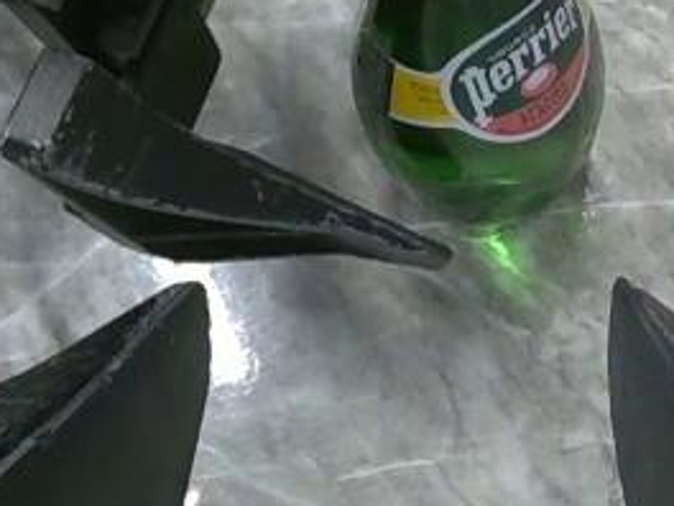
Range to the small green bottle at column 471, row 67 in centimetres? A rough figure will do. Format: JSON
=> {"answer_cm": 21}
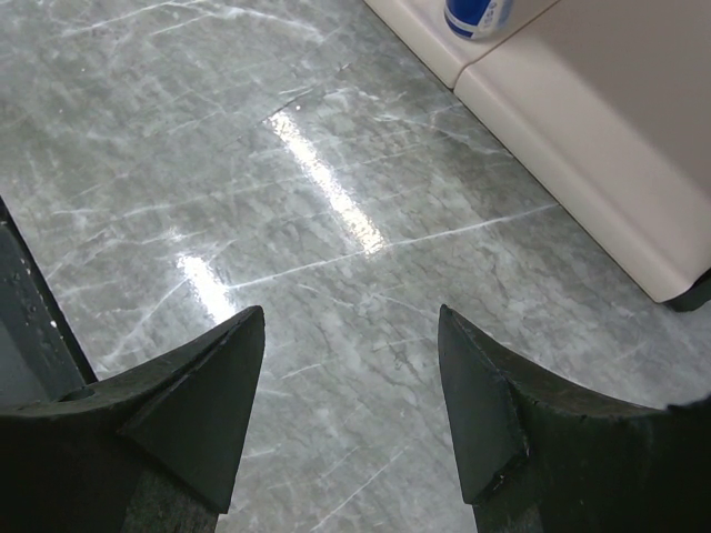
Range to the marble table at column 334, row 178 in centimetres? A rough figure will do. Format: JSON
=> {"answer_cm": 36}
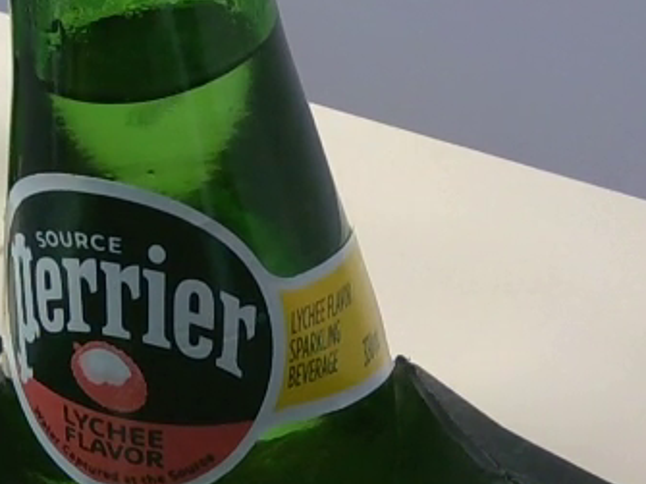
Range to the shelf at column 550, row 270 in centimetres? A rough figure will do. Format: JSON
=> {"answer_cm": 26}
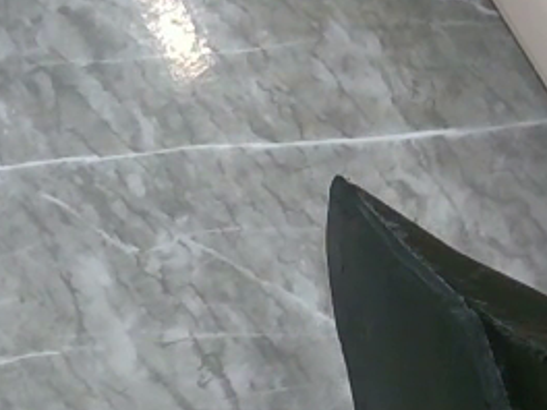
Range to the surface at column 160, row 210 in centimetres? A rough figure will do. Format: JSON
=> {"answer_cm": 33}
